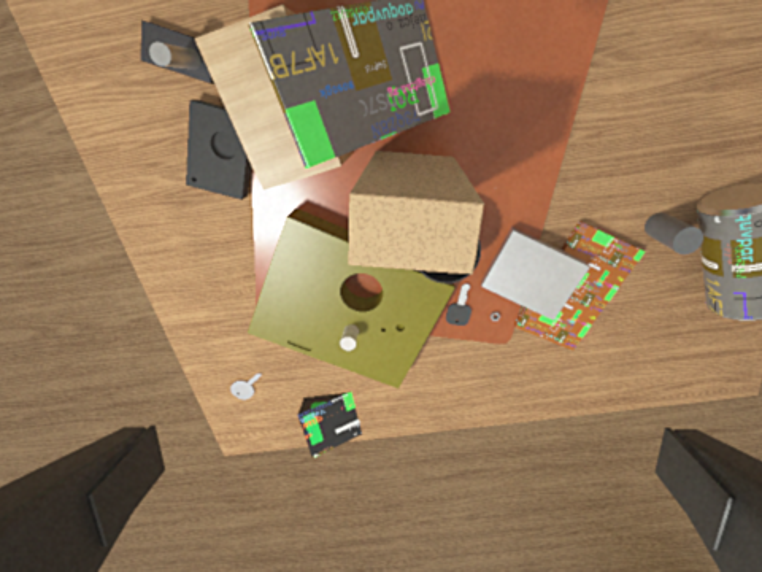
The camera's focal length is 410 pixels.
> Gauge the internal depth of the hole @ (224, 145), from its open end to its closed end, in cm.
Approx. 0.6 centimeters.
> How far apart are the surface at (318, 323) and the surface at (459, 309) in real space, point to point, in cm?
Approx. 15.8 centimeters.
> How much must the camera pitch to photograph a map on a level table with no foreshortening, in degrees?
Approx. 26°.
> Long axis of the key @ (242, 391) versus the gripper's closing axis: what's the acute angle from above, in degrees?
Approx. 42°.
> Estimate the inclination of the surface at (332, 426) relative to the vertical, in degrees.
Approx. 63°.
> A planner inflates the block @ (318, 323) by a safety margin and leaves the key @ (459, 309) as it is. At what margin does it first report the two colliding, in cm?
Approx. 1.4 centimeters.
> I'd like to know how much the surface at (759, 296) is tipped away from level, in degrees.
Approx. 14°.
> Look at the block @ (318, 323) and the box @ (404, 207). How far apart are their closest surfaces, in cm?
Approx. 4.5 centimeters.
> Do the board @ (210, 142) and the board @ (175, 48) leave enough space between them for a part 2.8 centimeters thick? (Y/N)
N.
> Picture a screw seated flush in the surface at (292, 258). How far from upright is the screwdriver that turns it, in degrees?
Approx. 0°.
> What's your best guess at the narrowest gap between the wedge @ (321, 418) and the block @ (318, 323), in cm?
Approx. 5.7 centimeters.
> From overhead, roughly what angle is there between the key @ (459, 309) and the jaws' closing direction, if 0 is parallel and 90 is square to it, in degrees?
Approx. 79°.
